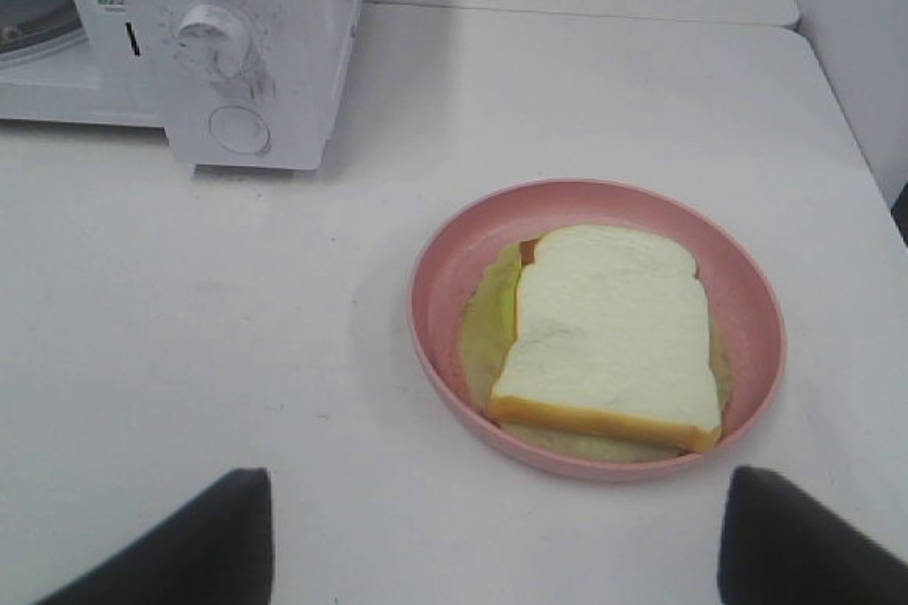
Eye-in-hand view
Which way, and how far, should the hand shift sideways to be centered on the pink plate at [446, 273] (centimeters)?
2.5 centimeters left
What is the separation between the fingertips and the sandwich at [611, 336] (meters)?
0.280 meters
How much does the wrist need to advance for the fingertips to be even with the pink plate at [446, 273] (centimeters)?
34.5 centimeters
